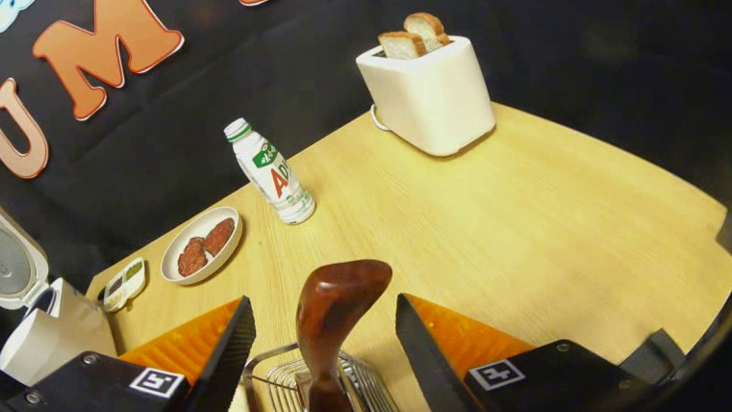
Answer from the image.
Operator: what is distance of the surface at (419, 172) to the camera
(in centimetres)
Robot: 41.0 cm
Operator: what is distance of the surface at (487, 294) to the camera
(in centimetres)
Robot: 24.2 cm
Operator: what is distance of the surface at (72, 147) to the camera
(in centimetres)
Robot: 51.2 cm
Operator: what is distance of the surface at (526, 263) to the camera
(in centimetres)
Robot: 24.4 cm
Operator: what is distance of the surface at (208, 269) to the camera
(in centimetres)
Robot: 41.4 cm
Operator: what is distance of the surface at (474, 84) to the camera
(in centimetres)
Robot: 33.0 cm
